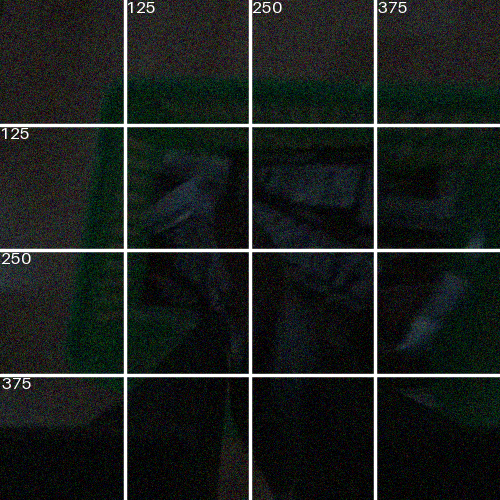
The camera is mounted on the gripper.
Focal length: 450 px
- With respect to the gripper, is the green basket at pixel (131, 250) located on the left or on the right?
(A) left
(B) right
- (A) left
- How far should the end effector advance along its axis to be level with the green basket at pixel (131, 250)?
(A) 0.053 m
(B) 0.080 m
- (B) 0.080 m
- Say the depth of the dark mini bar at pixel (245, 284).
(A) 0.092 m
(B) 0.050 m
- (A) 0.092 m
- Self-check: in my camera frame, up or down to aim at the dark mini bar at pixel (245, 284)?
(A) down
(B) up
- (B) up
